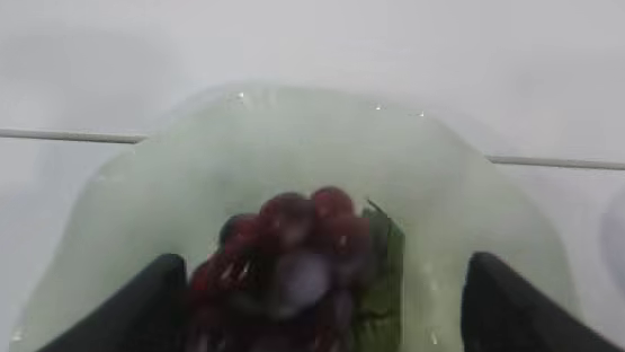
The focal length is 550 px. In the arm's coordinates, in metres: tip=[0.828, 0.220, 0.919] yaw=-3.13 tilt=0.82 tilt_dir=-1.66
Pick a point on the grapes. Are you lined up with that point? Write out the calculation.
Grapes: at (293, 275)
Going straight down, the gripper lands at: (299, 336)
Offset right in the picture ≈ -0.004 m
Offset up in the picture ≈ 0.016 m
Picture right, in the arm's axes = (cos(yaw), sin(yaw)) = (cos(-3.13), sin(-3.13)) = (-1.000, -0.012)
Picture up, in the arm's axes = (-sin(yaw), cos(yaw)) = (0.012, -1.000)
Move = offset right * picture right + offset up * picture up = -0.004 * (-1.000, -0.012) + 0.016 * (0.012, -1.000) = (0.004, -0.016) m
New position = tip + move = (0.828, 0.220) + (0.004, -0.016) = (0.832, 0.204) m
Distance to move = sqrt(0.004^2 + (-0.016)^2) = 0.016 m
Lined up (within 0.02 m)? 0.016 < 0.02, so yes
